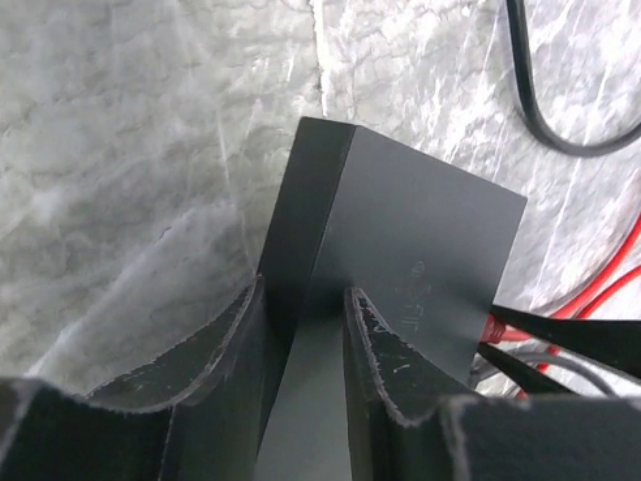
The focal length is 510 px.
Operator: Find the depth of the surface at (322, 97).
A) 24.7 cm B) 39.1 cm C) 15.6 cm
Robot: C
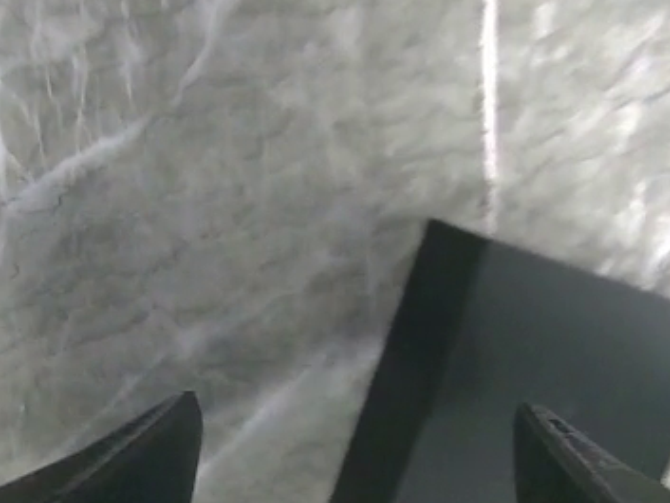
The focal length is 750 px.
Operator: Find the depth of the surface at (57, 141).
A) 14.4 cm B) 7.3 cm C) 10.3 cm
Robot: A
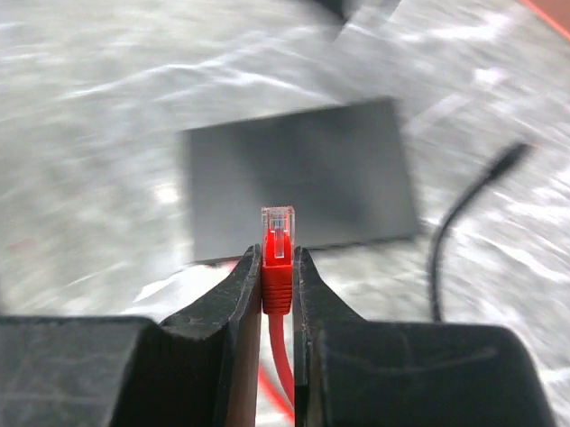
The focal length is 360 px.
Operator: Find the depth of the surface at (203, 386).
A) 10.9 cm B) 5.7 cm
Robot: B
